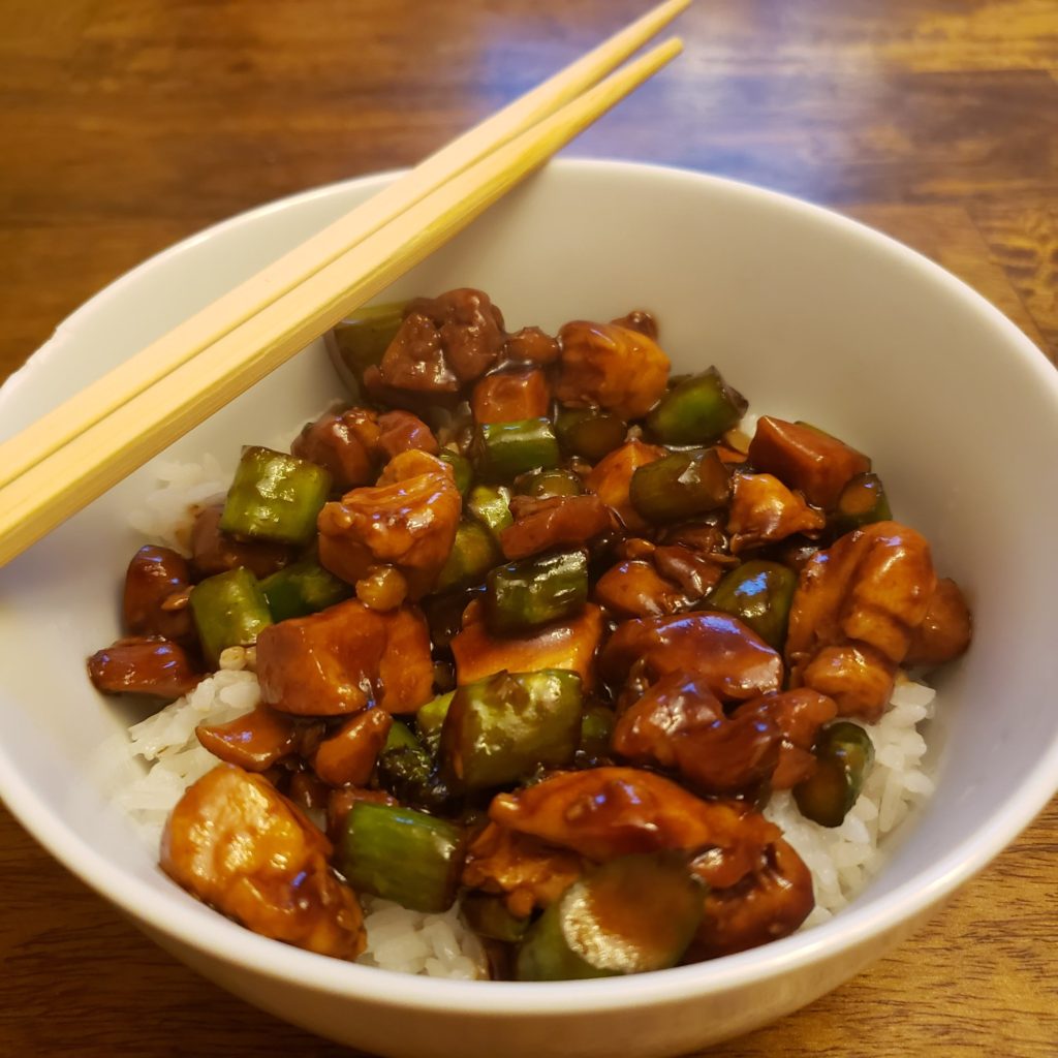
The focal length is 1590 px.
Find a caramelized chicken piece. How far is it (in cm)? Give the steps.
Location: (634, 819)
Edge pixels: (493, 798), (775, 840)
Apparent span = √((775 - 493)² + (840 - 798)²) = 285 px
Real span ≈ 3.6 cm
Depth = focal length · real span / apparent span = 1590 · 3.6 / 285 = 20.1 cm
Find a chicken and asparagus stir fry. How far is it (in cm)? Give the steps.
Location: (533, 646)
Edge pixels: (101, 690), (959, 601)
Apparent span = √((959 - 101)² + (690 - 601)²) = 863 px
Real span ≈ 12.4 cm
Depth = focal length · real span / apparent span = 1590 · 12.4 / 863 = 22.8 cm
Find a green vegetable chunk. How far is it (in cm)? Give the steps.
Location: (617, 922)
Edge pixels: (516, 966), (699, 883)
Apparent span = √((699 - 516)² + (966 - 883)²) = 201 px
Real span ≈ 2.5 cm
Depth = focal length · real span / apparent span = 1590 · 2.5 / 201 = 19.8 cm
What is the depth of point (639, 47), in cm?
30.3
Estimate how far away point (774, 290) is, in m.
0.28
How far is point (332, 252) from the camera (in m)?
0.25
